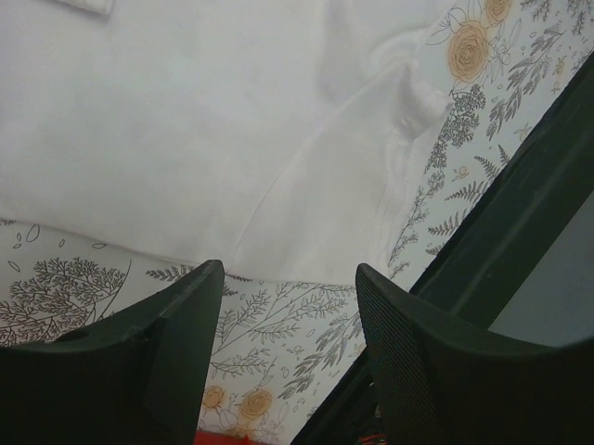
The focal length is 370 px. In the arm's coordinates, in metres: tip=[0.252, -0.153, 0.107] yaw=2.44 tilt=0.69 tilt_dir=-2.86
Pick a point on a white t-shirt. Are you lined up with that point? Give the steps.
White t-shirt: at (174, 129)
Going straight down, the gripper lands at: (226, 211)
Error right in the image ≈ -0.028 m
Error up in the image ≈ 0.051 m
Image right, in the arm's axes = (cos(yaw), sin(yaw)) = (cos(2.44), sin(2.44)) = (-0.764, 0.645)
Image up, in the arm's axes = (-sin(yaw), cos(yaw)) = (-0.645, -0.764)
Move = error right × image right + error up × image up = -0.028 × (-0.764, 0.645) + 0.051 × (-0.645, -0.764) = (-0.012, -0.057) m
Goal = tip + move = (0.252, -0.153) + (-0.012, -0.057) = (0.240, -0.210) m
Length of the move = √((-0.012)² + (-0.057)²) = 0.058 m
Lined up (within 0.02 m)? 0.058 ≥ 0.02, so no
